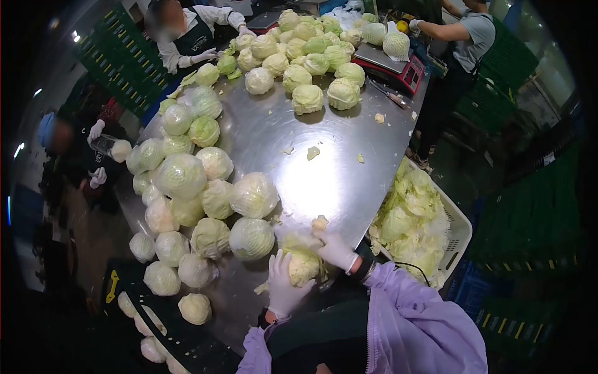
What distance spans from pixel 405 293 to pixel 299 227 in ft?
1.16

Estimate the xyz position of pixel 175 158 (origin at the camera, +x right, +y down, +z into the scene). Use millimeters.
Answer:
(-377, -79, 482)

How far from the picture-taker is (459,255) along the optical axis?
0.64 m

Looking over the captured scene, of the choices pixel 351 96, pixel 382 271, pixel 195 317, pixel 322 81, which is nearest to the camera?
pixel 382 271

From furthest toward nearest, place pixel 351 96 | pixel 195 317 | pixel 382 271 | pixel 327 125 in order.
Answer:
pixel 327 125 → pixel 351 96 → pixel 195 317 → pixel 382 271

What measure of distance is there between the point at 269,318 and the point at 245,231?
0.23 m

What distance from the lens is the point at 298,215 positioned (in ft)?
1.92

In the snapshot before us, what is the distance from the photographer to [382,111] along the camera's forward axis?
0.67 metres

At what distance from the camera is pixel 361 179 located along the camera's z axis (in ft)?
1.98

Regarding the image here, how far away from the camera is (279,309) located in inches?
14.24

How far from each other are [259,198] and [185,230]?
39.9 centimetres

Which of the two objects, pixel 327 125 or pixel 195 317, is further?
pixel 327 125

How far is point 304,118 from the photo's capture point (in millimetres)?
704

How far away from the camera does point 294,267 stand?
1.403 feet

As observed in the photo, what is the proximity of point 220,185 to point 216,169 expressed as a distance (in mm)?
69

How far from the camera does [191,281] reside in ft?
1.50

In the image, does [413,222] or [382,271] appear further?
[413,222]

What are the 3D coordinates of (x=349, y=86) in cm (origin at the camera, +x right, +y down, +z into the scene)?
(16.8, -34.5, 59.8)

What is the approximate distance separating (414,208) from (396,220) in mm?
98

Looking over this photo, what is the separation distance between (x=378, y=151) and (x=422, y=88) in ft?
1.51

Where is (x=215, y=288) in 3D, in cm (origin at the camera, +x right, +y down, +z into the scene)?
(-29.3, 35.7, 53.8)

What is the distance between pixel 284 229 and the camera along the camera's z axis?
570 mm

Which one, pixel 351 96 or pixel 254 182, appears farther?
pixel 351 96
